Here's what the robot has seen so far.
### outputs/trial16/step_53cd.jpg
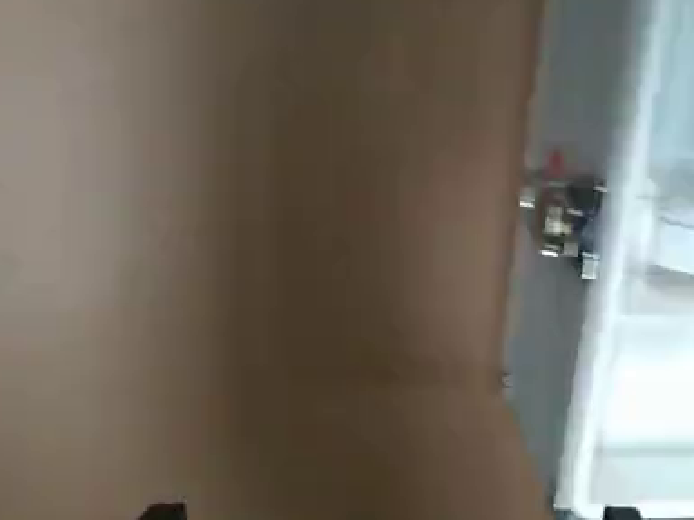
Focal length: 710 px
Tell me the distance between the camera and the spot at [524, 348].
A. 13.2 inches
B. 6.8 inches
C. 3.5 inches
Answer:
A
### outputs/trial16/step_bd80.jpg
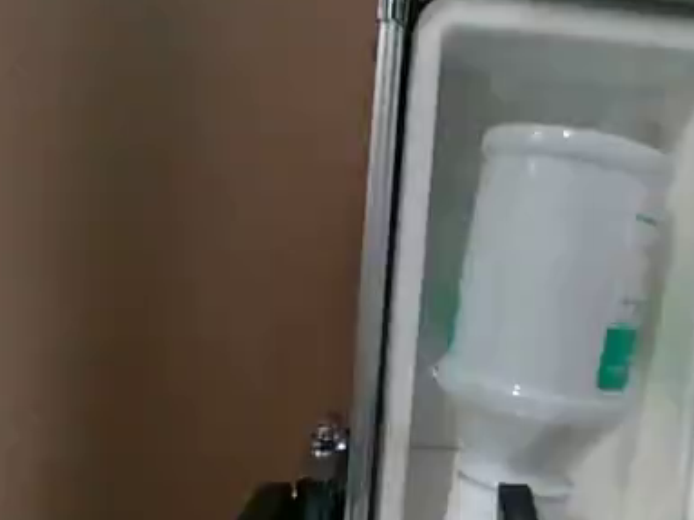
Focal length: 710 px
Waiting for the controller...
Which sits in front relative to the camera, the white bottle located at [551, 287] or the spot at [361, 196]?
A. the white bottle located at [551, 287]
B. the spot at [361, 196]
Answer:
A
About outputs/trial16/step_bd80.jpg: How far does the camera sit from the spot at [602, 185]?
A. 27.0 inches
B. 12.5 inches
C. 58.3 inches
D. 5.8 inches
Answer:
D
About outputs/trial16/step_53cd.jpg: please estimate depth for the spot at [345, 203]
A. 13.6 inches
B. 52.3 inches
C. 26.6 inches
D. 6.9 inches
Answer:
A
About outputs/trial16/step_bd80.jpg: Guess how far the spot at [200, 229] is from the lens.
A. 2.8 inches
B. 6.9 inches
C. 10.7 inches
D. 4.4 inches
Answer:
C
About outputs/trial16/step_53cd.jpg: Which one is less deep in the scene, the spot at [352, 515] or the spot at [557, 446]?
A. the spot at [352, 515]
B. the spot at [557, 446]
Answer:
B
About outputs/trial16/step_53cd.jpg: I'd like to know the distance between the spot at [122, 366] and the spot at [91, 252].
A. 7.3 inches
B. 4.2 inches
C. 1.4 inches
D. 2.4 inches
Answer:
D
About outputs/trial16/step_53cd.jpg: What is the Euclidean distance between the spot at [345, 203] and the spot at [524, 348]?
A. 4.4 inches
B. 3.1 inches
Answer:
A
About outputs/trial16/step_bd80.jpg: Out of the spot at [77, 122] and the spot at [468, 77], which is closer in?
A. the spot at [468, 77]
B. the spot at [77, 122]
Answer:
A
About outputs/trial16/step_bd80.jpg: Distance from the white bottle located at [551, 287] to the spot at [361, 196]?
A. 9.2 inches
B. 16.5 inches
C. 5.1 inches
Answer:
C
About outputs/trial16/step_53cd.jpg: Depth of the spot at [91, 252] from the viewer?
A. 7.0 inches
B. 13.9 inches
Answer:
B
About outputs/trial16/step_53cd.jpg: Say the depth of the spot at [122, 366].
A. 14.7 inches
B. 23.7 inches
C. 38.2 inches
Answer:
A
